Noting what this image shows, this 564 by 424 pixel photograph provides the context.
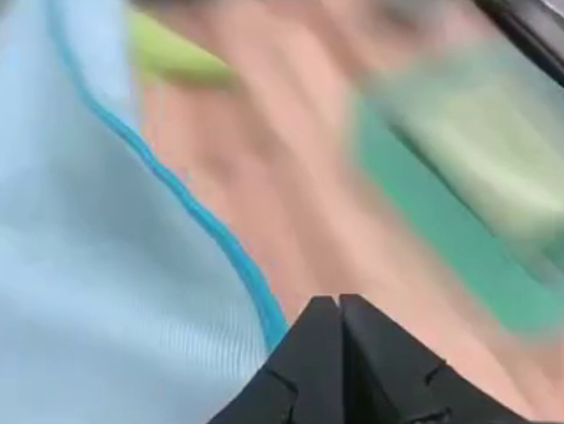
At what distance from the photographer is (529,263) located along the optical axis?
0.468 metres

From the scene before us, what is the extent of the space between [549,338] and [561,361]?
0.018 meters

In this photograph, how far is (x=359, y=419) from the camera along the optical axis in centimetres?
8.1

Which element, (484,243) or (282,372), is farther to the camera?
(484,243)

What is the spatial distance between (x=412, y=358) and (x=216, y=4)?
0.647 metres

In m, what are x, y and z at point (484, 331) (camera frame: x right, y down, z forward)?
(0.152, 0.090, 0.428)

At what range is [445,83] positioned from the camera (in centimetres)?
54.8

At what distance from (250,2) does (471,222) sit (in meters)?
0.381

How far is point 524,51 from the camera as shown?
0.661m

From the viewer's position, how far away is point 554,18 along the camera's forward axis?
70.7 centimetres

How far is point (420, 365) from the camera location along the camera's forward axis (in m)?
0.076

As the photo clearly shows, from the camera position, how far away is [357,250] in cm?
46.4

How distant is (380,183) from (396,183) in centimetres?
1.4

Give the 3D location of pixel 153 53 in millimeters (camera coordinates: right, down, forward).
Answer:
(-129, -158, 570)

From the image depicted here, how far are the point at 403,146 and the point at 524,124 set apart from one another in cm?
12.8

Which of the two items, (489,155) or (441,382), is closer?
(441,382)

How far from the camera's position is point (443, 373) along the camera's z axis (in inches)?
2.87

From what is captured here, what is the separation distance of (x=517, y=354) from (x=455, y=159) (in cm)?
16.8

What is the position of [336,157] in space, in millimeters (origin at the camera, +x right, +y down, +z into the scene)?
(50, -50, 528)

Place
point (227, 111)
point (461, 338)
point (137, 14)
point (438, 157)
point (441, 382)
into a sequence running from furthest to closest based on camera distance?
point (137, 14) > point (227, 111) > point (438, 157) > point (461, 338) > point (441, 382)

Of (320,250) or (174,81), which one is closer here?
(320,250)

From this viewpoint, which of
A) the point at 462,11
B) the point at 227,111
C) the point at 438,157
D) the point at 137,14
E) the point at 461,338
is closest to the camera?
the point at 461,338

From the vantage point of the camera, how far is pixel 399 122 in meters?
0.510
